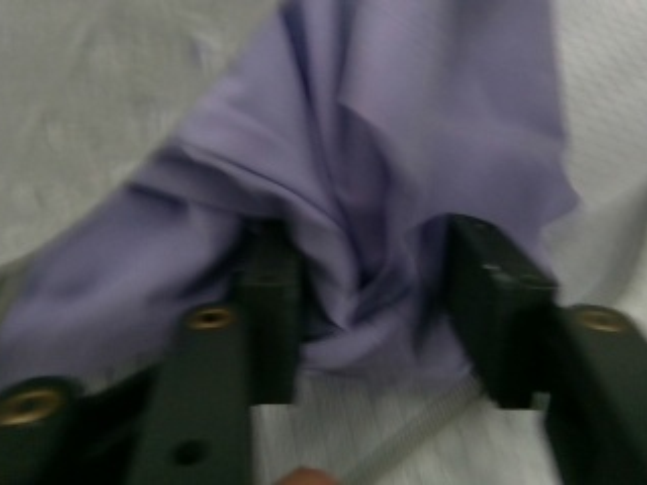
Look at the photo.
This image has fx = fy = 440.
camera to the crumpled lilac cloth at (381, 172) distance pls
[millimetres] Approx. 92 mm.
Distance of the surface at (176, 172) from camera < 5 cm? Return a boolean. False
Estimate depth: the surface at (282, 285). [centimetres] Approx. 8 cm.
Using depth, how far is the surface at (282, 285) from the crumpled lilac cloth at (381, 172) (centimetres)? Approx. 3 cm.
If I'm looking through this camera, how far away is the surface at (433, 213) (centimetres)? Approx. 10 cm.
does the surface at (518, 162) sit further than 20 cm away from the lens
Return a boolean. False
